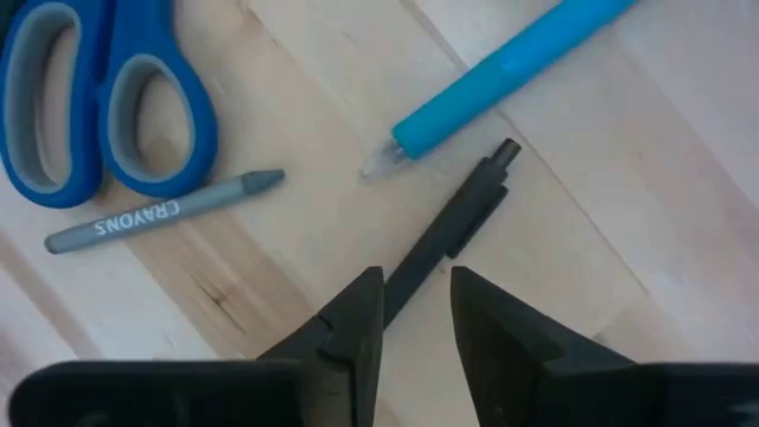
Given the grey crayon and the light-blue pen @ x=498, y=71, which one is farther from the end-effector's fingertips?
The grey crayon
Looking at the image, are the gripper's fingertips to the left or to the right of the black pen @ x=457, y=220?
Left
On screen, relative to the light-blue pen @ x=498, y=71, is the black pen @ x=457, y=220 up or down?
Down
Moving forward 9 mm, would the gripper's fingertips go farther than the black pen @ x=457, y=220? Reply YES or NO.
NO
